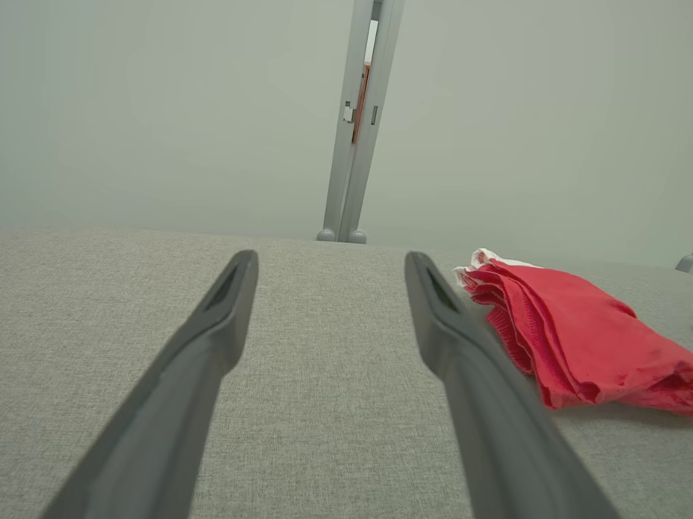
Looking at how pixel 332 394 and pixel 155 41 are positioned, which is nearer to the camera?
pixel 332 394

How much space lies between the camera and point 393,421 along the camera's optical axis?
0.792 ft

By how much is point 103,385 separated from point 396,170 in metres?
0.64

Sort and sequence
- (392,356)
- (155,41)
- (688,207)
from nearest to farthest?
(392,356) < (155,41) < (688,207)

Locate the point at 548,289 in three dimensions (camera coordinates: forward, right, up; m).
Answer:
(0.321, 0.169, -0.025)

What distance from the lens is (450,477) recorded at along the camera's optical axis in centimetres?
21.8

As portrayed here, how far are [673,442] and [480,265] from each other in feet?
0.59

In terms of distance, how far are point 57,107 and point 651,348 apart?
84.9 centimetres

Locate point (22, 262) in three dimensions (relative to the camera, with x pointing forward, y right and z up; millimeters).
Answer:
(322, -311, -4)

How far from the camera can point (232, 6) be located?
1.805ft

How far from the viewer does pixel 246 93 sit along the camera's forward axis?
621mm

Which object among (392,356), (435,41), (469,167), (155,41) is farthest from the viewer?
(469,167)

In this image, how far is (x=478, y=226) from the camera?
33.71 inches

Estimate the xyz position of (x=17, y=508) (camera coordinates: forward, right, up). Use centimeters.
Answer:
(16.1, -15.9, -12.2)

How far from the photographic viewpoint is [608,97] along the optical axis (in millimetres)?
751

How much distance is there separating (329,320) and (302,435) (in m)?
0.11

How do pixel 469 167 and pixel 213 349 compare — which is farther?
pixel 469 167

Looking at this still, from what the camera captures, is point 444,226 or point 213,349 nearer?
point 213,349

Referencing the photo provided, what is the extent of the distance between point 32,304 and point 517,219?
88.5 centimetres

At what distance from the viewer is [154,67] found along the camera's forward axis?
0.57 m

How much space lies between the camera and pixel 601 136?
2.613 feet

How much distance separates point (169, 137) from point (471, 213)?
2.105ft

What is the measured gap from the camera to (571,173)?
829 mm
